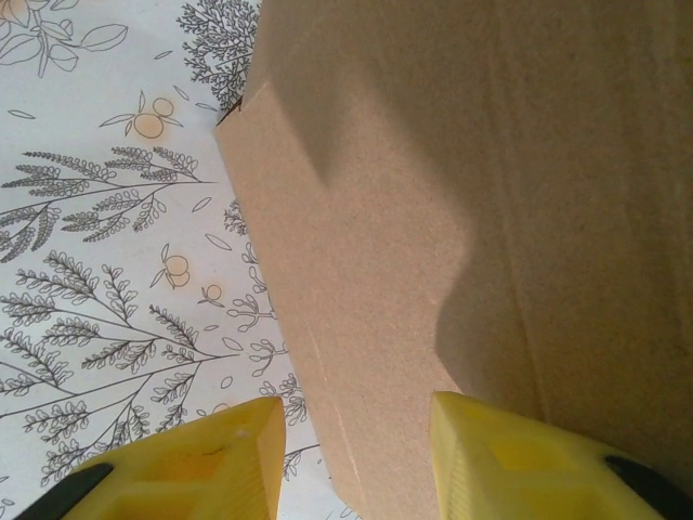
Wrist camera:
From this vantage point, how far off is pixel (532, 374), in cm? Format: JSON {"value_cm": 8.0}
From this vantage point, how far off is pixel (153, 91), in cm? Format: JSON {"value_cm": 17.9}
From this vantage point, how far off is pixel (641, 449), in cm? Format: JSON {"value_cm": 6.5}
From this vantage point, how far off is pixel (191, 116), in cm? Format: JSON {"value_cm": 19.0}
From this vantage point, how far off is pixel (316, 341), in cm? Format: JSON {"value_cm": 17.3}
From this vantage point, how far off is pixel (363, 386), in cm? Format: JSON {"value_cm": 14.8}
